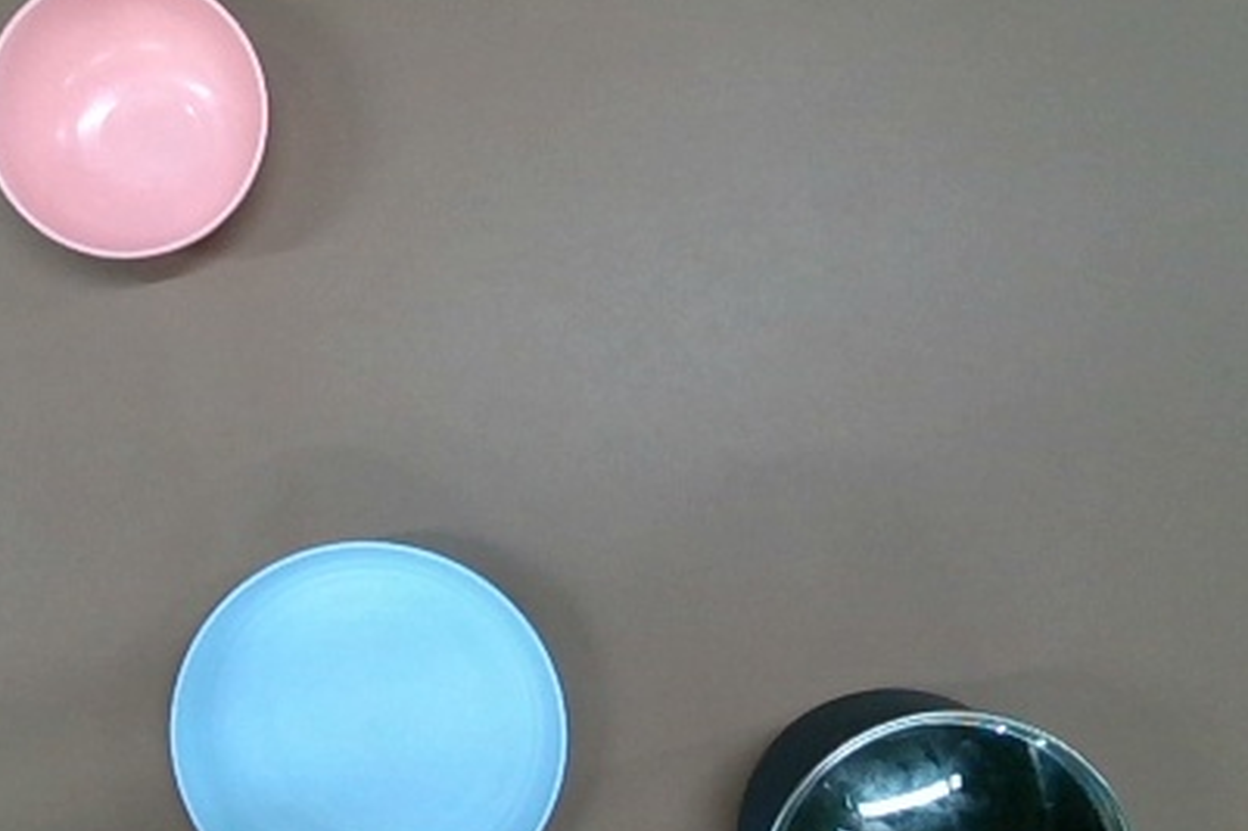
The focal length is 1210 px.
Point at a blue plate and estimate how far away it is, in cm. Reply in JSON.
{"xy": [371, 714], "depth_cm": 62.1}
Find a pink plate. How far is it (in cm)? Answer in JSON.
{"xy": [122, 91], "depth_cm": 59.8}
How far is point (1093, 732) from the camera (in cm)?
61.4
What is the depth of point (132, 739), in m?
0.629
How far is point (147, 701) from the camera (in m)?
0.628
